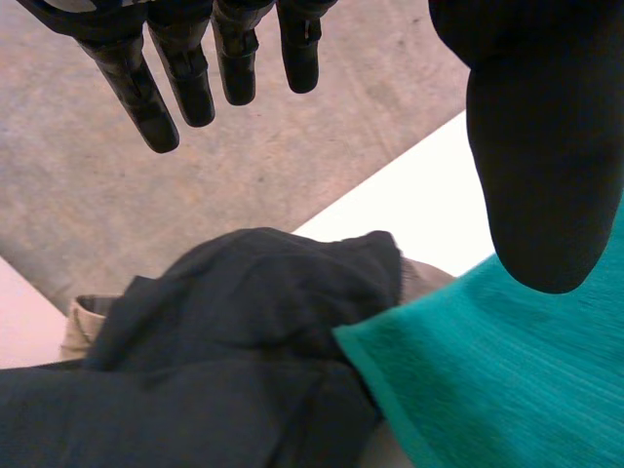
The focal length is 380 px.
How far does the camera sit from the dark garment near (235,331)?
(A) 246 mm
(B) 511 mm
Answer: A
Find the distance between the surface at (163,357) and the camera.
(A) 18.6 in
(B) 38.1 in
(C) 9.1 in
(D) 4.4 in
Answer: C
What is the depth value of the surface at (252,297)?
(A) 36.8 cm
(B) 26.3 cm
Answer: B
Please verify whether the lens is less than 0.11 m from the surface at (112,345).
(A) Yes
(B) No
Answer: B
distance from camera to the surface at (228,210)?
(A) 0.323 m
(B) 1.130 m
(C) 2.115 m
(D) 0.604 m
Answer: D
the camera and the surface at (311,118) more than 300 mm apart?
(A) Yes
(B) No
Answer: A
